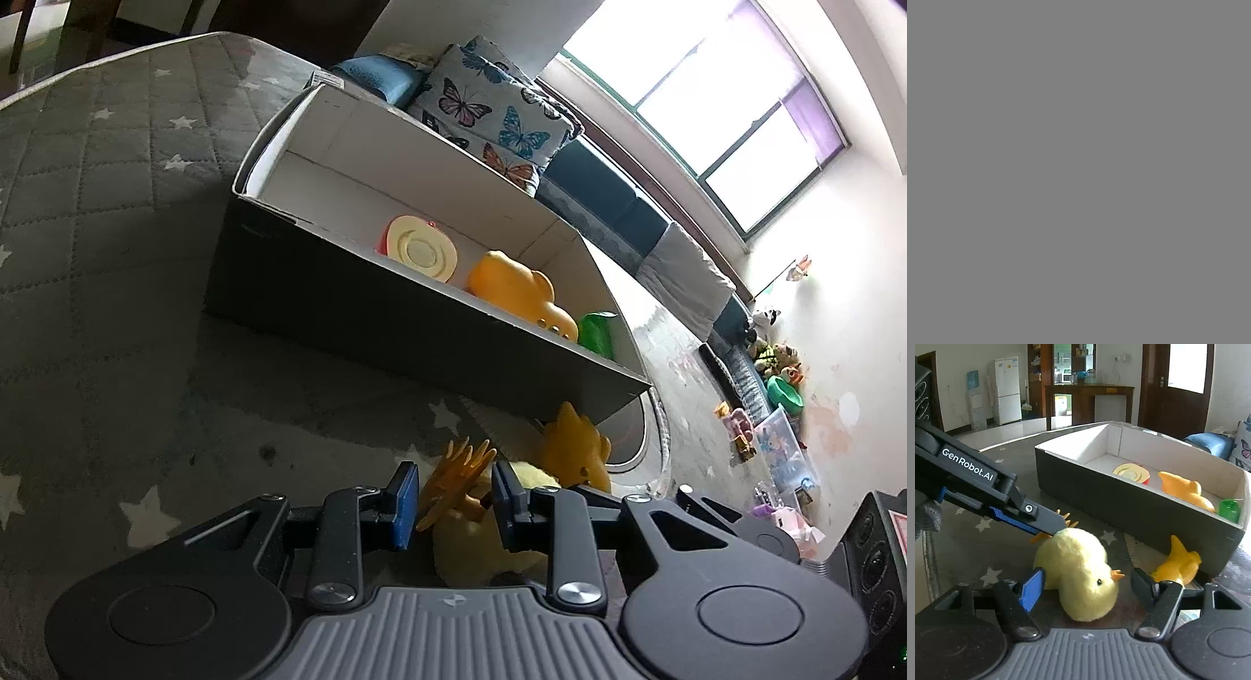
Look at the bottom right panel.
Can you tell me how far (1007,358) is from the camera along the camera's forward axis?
297.9 cm

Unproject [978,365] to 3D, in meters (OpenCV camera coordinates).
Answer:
(-2.113, -2.981, 2.993)

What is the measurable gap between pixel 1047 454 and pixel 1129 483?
0.119 m

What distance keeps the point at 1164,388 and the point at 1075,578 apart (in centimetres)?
254.9

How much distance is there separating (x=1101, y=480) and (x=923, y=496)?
171mm

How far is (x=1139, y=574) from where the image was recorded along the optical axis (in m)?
0.112

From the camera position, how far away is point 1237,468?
257 mm

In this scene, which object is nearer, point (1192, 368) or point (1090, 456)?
point (1090, 456)

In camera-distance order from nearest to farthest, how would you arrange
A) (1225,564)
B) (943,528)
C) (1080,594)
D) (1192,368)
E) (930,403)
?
(1080,594) < (1225,564) < (943,528) < (1192,368) < (930,403)

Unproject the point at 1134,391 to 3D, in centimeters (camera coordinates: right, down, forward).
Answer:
(60.1, -144.2, 211.3)

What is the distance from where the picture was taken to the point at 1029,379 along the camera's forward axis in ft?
12.427

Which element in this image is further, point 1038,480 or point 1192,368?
point 1192,368

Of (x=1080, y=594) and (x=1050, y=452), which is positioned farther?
(x=1050, y=452)

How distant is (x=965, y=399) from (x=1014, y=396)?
1072 millimetres

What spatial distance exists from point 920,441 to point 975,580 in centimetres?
15.2

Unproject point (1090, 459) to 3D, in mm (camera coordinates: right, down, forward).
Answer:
(14, -101, 389)

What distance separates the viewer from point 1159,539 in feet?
0.685

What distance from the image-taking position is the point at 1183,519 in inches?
6.98

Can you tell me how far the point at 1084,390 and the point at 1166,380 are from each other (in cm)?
101.7

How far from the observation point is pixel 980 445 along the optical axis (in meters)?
2.952

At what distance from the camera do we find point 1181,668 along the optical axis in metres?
0.037

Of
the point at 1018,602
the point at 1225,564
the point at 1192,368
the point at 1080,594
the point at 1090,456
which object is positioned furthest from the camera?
the point at 1192,368

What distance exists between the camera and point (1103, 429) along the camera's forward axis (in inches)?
14.81
